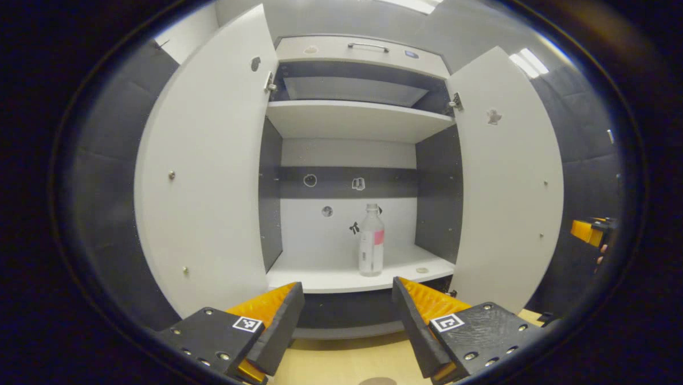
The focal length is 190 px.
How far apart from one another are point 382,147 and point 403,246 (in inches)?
17.46

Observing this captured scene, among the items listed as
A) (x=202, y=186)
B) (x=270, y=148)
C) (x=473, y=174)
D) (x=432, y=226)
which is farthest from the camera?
(x=432, y=226)

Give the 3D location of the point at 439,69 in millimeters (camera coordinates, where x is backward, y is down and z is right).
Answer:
(-392, -441, 312)

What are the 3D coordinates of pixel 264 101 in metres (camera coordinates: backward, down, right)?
(-0.325, -0.222, -0.166)

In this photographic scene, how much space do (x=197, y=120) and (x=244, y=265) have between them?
26.6 cm

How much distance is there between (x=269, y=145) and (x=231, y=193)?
263 millimetres

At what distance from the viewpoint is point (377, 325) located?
44.8cm

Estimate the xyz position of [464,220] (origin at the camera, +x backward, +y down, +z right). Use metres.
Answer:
(-0.391, 0.083, 0.318)

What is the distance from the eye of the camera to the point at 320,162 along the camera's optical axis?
2.072ft

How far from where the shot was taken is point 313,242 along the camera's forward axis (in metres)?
0.64

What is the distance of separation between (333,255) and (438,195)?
42.2 cm

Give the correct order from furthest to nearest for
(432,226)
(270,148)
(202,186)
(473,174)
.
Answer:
(432,226) → (270,148) → (473,174) → (202,186)

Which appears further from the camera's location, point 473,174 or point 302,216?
point 302,216

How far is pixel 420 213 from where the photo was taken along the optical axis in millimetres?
651

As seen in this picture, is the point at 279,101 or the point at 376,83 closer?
the point at 279,101

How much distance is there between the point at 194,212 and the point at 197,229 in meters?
0.02

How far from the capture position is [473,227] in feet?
1.17

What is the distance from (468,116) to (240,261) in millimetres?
610

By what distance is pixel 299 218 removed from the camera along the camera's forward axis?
627 millimetres

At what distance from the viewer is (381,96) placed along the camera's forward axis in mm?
581

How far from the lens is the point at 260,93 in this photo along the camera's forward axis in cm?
29.8

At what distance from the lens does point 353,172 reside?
2.129 ft

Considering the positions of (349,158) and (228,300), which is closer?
(228,300)
